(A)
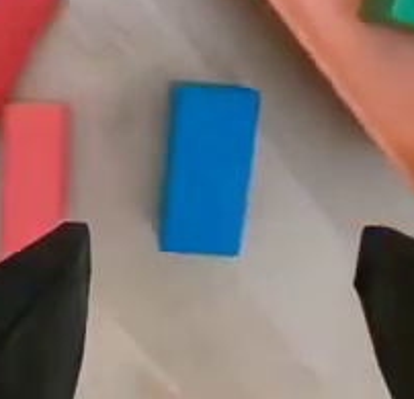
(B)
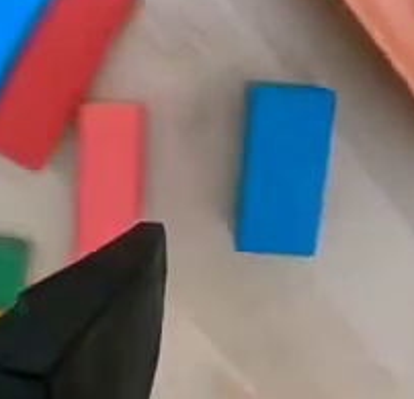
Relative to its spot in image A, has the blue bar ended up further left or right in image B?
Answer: right
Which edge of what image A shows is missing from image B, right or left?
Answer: right
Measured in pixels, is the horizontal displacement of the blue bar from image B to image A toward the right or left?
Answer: left
